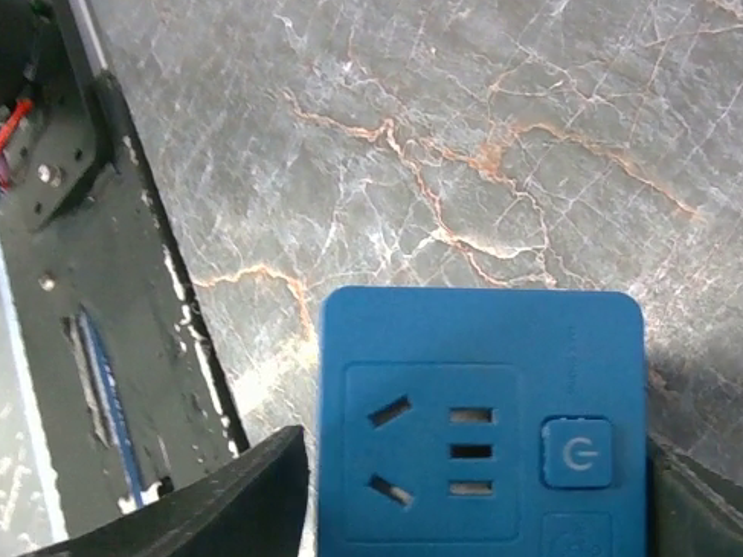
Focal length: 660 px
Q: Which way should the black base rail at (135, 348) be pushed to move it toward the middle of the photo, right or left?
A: right
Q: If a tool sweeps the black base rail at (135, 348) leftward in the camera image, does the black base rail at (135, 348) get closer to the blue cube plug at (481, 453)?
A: no
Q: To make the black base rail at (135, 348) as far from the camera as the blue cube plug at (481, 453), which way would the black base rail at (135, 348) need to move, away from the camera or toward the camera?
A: toward the camera
